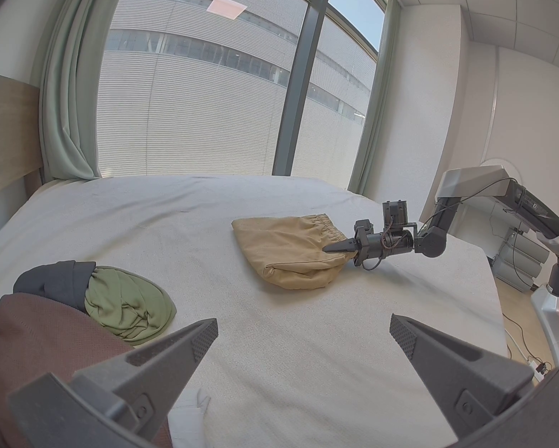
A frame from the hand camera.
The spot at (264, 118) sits 1.351 m from the camera.
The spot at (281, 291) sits 0.309 m from the camera.
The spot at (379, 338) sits 0.232 m from the camera.
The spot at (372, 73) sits 1.650 m from the camera.
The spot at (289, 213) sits 0.671 m from the camera.
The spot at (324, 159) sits 1.778 m from the camera.
